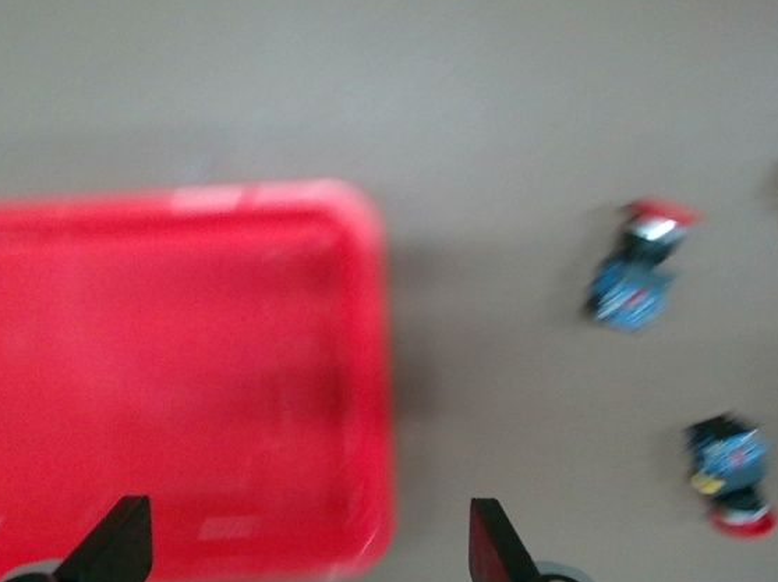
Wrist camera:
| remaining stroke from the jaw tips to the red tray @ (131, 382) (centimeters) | 21.3 |
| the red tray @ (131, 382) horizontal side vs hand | left |
